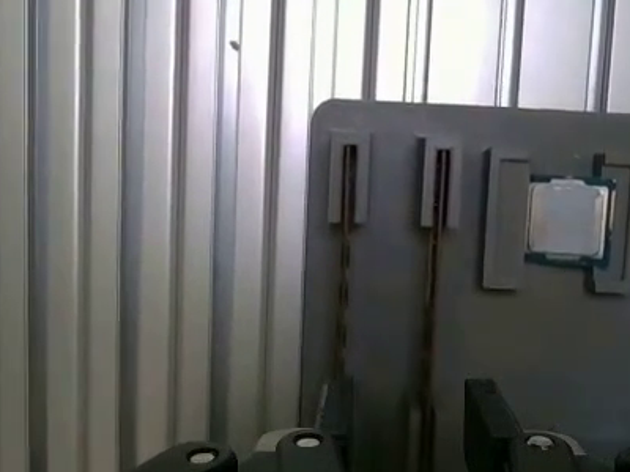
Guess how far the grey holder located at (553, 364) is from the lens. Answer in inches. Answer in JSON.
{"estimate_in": 10.4}
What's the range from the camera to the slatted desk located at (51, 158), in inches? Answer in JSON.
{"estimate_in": 10.7}
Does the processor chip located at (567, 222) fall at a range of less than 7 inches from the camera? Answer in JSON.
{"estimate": false}
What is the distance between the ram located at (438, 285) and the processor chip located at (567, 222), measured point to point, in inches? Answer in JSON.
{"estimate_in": 2.3}
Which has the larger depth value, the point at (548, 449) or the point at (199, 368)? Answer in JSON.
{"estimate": "point at (199, 368)"}
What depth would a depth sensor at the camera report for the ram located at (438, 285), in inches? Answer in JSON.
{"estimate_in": 10.3}
